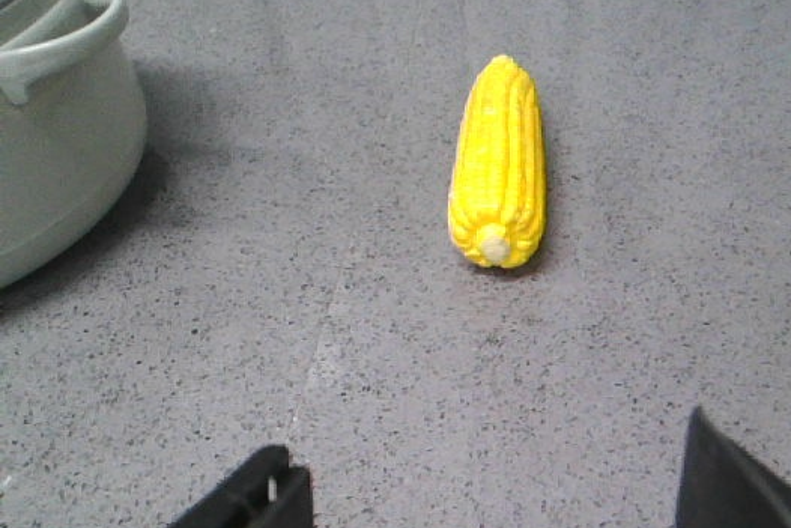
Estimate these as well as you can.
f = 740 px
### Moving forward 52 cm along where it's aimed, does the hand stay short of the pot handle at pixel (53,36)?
No

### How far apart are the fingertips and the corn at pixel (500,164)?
27.3 cm away.

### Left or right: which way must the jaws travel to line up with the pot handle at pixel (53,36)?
From what I can see, left.

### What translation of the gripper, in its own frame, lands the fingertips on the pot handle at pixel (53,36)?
You'd move 19.3 cm to the left, 5.9 cm up and 25.0 cm forward.

